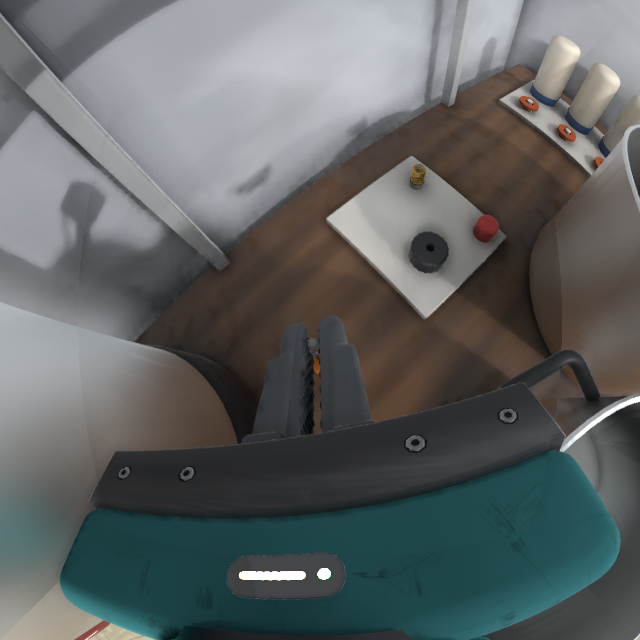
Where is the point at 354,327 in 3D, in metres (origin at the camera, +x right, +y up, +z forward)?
(0.034, -0.007, 0.301)

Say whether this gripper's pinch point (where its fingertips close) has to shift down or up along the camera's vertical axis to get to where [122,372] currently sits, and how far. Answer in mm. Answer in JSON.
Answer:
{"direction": "down", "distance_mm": 20}

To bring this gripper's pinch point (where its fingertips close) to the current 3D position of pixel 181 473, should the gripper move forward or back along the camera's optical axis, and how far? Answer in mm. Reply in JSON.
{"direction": "back", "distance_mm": 93}

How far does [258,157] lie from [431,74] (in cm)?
30.1

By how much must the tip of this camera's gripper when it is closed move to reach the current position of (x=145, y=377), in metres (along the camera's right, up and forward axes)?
(-0.101, -0.025, 0.007)

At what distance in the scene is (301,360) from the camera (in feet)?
0.39

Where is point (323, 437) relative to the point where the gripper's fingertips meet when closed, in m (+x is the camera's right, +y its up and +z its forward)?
(0.003, -0.017, -0.089)

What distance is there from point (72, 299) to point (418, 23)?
1.611 ft

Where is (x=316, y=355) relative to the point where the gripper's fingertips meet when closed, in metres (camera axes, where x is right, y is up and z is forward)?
(0.000, -0.008, -0.007)

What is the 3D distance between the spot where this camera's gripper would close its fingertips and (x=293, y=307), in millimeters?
165

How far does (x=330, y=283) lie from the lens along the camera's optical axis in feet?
1.03

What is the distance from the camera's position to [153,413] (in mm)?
143

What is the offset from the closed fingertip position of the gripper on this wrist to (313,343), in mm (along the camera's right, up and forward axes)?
(-1, -1, -19)

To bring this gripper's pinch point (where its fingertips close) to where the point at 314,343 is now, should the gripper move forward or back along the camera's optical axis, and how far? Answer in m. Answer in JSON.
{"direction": "back", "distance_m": 0.019}

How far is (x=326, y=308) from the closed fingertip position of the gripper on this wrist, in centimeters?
15.8

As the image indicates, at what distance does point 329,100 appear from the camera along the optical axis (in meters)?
0.28

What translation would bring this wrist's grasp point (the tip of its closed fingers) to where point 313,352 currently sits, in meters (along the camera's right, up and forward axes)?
(-0.001, -0.006, -0.009)

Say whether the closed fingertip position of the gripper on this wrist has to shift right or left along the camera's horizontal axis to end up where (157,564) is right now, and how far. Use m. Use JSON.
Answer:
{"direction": "left", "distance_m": 0.028}

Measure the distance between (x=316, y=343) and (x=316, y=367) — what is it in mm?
48

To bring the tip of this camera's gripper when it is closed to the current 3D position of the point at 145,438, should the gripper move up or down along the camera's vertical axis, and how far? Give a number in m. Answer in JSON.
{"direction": "down", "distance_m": 0.049}
